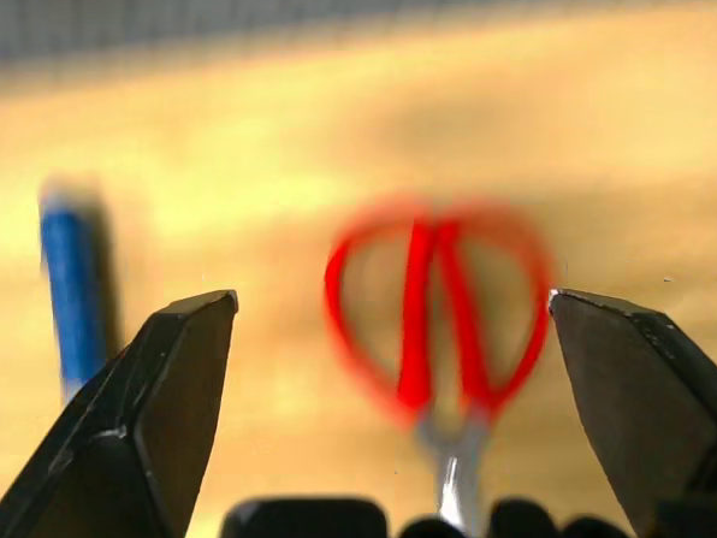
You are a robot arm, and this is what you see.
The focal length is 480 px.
- what is distance of the blue-handled screwdriver at (73, 289) to the camera
- approx. 19.0 cm
- How far away from the viewer does the spot at pixel (410, 232) sit?
- approx. 19.5 cm
- How far is the spot at pixel (285, 478) away from the blue-handled screwdriver at (73, 289)?
- approx. 11.3 cm
- Can you tell how far the spot at pixel (178, 284) is from the camera?
- approx. 19.5 cm
- Measure how far the spot at pixel (178, 284) and the spot at pixel (235, 247) are from each other.
- approx. 2.8 cm
- I'd like the distance from the camera to the spot at pixel (128, 247).
- approx. 20.2 cm
- Find the distance between the spot at pixel (235, 247) and the camera.
- approx. 19.9 cm
